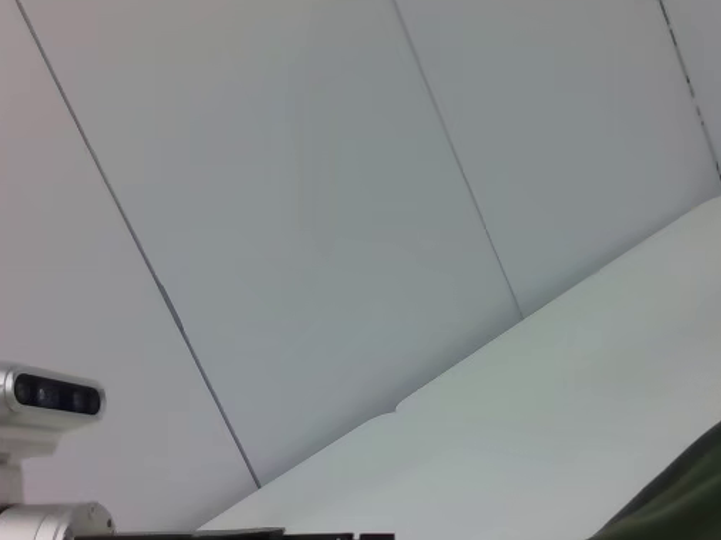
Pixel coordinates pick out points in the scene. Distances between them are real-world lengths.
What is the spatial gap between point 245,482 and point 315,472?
3.52 inches

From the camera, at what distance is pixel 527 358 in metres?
0.88

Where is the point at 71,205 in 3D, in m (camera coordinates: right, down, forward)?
(-0.268, -0.059, 0.817)

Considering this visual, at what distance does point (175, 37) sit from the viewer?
2.849 ft

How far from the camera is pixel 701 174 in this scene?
1186 millimetres

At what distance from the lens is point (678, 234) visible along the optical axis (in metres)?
1.09

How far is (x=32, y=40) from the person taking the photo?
806mm

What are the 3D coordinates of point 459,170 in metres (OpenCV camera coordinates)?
(0.117, -0.118, 1.022)

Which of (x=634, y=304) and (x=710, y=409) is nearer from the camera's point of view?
(x=710, y=409)

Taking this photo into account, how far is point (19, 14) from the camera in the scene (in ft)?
2.63

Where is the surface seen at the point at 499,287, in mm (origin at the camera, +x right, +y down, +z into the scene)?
(169, 21, 1047)

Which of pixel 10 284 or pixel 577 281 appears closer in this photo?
pixel 10 284

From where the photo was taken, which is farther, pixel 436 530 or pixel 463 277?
pixel 463 277

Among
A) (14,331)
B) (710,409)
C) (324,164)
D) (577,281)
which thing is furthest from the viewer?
(577,281)

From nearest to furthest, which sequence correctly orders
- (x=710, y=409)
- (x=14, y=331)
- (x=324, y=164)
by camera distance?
(x=710, y=409) → (x=14, y=331) → (x=324, y=164)

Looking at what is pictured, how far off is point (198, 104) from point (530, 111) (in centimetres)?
41.8

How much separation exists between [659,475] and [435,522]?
0.550 feet

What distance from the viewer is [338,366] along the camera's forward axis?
36.89 inches

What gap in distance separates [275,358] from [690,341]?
40.9cm

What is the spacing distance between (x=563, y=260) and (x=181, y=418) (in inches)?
20.45

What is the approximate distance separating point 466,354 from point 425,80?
32.2 cm

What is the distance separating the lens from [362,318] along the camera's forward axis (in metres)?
0.95

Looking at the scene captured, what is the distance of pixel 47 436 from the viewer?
1.457ft
